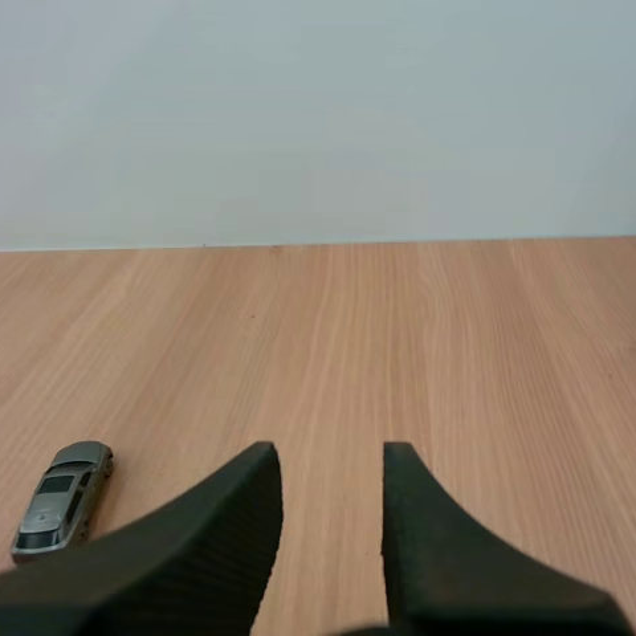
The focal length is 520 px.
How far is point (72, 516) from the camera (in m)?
0.232
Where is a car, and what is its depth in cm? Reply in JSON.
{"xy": [65, 497], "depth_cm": 23.4}
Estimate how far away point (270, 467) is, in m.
0.109
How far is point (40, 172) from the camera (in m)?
0.449
